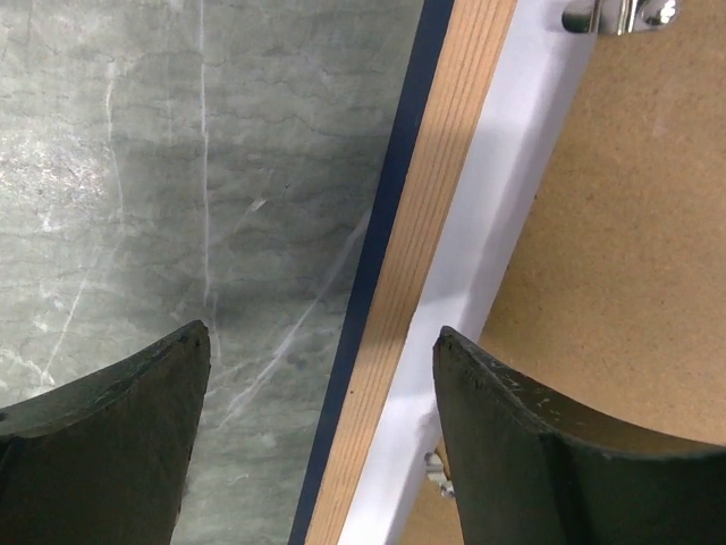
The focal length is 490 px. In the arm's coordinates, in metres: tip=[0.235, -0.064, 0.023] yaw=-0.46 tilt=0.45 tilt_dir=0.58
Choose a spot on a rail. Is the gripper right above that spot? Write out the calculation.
Rail: at (425, 227)
Spot straight below the gripper: (310, 303)
Error right in the picture ≈ 0.031 m
Error up in the picture ≈ 0.031 m
Picture right, in the arm's axes = (cos(yaw), sin(yaw)) = (cos(-0.46), sin(-0.46)) = (0.896, -0.444)
Picture up, in the arm's axes = (-sin(yaw), cos(yaw)) = (0.444, 0.896)
Move = error right × picture right + error up × picture up = 0.031 × (0.896, -0.444) + 0.031 × (0.444, 0.896) = (0.042, 0.014) m
Goal = tip + move = (0.235, -0.064) + (0.042, 0.014) = (0.277, -0.050) m
Length of the move = √(0.042² + 0.014²) = 0.044 m
Lined up (within 0.02 m)? 0.044 ≥ 0.02, so no
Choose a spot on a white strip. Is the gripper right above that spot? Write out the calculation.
White strip: at (488, 227)
Spot straight below the gripper: (310, 303)
Error right in the picture ≈ 0.055 m
Error up in the picture ≈ 0.026 m
Picture right, in the arm's axes = (cos(yaw), sin(yaw)) = (cos(-0.46), sin(-0.46)) = (0.896, -0.444)
Picture up, in the arm's axes = (-sin(yaw), cos(yaw)) = (0.444, 0.896)
Move = error right × picture right + error up × picture up = 0.055 × (0.896, -0.444) + 0.026 × (0.444, 0.896) = (0.061, -0.001) m
Goal = tip + move = (0.235, -0.064) + (0.061, -0.001) = (0.296, -0.065) m
Length of the move = √(0.061² + (-0.001)²) = 0.061 m
Lined up (within 0.02 m)? 0.061 ≥ 0.02, so no
